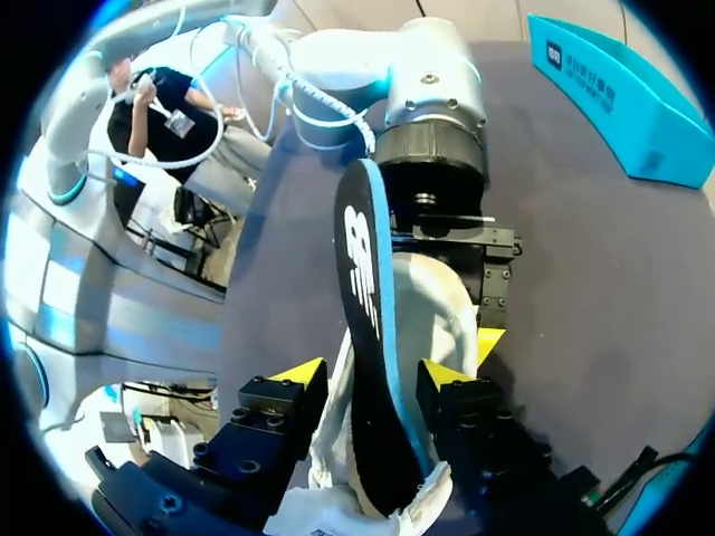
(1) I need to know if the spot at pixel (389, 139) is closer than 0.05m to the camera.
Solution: No.
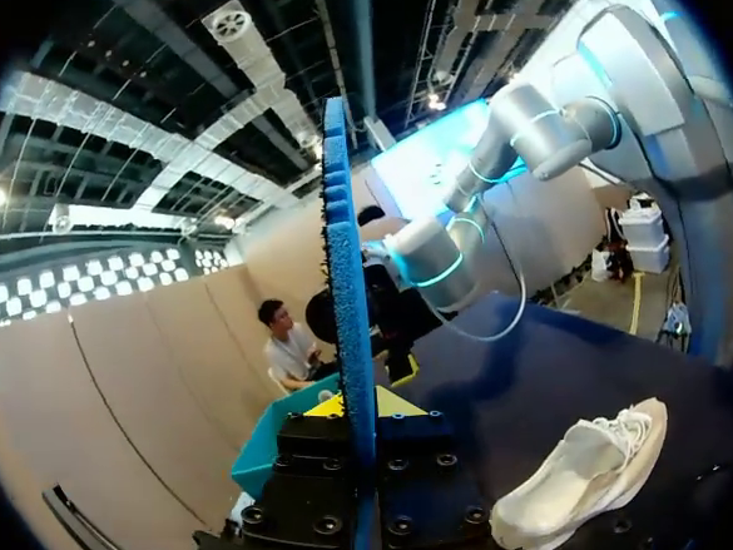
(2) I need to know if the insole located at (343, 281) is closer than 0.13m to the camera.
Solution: Yes.
